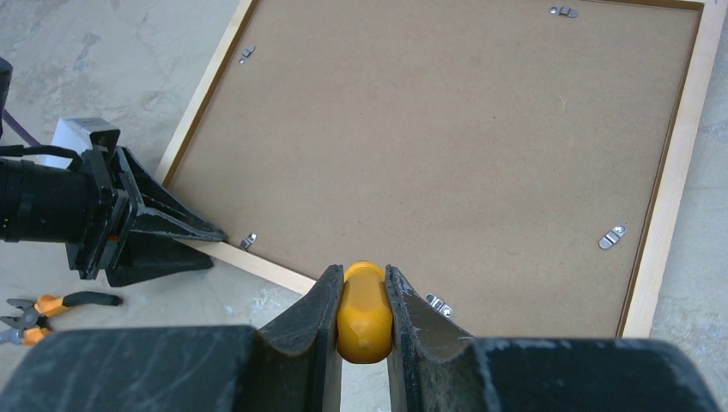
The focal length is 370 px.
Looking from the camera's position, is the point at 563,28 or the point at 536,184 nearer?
the point at 536,184

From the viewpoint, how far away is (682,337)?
0.249 metres

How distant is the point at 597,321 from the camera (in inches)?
10.26

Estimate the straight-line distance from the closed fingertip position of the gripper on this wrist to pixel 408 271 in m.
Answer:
0.156

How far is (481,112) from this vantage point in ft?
1.038

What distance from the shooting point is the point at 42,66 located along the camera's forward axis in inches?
19.12

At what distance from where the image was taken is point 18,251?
410mm

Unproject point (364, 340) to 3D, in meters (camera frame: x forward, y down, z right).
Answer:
(0.099, 0.034, -0.002)

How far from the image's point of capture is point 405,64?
0.346m

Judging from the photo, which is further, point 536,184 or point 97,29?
point 97,29

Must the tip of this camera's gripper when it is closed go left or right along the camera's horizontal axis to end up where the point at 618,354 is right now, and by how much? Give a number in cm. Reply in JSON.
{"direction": "right", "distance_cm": 2.4}

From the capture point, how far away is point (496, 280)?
0.922 feet

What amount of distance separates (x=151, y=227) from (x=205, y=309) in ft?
0.316

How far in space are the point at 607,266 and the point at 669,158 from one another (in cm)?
9.4

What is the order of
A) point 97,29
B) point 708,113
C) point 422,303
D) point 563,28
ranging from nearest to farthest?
1. point 422,303
2. point 708,113
3. point 563,28
4. point 97,29

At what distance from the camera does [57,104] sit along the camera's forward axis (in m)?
0.460

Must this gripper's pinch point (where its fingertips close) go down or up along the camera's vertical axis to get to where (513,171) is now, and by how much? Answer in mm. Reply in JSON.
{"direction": "up", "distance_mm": 58}

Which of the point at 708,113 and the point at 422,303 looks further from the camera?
the point at 708,113

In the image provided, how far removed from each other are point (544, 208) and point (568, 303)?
0.072 metres

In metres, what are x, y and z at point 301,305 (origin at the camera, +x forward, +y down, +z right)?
(0.099, 0.025, -0.018)

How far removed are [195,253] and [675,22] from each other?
0.453m

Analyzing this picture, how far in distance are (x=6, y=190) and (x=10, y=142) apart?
31.4 cm

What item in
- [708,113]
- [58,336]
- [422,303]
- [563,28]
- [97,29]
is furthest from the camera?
[97,29]

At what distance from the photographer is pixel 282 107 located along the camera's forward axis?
37.0cm

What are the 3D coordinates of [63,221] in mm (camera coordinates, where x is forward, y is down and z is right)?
(264, 8, -221)

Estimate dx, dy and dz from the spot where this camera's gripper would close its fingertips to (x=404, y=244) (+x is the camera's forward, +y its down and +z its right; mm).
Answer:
(156, 1, 29)

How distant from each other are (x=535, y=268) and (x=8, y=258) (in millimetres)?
545
